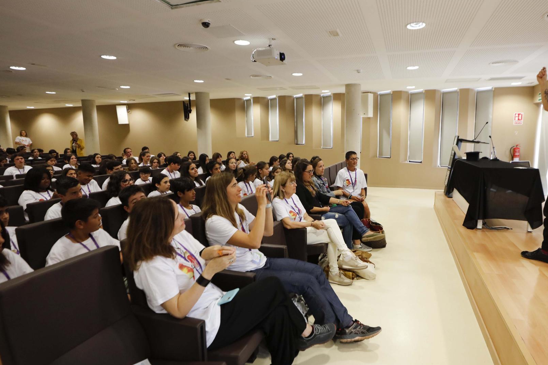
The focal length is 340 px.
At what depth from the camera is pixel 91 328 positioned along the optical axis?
154cm

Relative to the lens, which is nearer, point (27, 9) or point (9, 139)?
point (27, 9)

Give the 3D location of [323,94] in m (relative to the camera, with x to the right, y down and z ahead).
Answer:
(1.62, -2.85, 10.88)

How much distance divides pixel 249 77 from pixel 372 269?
18.0 feet

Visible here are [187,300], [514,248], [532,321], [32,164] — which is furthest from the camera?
[32,164]

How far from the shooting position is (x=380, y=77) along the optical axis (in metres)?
7.26

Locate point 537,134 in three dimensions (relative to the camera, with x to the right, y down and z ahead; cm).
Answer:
(696, -128, 843)

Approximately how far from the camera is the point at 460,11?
3.37m

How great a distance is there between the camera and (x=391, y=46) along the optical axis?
4.77 metres

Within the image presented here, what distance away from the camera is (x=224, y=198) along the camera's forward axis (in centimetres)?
247

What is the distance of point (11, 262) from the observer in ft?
6.20

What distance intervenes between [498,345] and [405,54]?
14.3 feet

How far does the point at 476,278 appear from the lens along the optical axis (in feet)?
9.61

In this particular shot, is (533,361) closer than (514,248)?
Yes

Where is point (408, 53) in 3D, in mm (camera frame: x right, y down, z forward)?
(2115, -2014, 5157)

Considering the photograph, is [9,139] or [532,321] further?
[9,139]

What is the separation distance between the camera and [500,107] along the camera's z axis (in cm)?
874

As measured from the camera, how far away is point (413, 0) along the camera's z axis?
312 centimetres

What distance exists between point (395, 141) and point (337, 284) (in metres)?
7.44

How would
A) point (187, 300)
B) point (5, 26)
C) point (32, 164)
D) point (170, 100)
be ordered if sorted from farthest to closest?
point (170, 100)
point (32, 164)
point (5, 26)
point (187, 300)

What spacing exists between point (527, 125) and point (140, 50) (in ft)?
30.7

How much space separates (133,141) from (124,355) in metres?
14.3

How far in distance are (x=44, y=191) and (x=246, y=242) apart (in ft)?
10.3
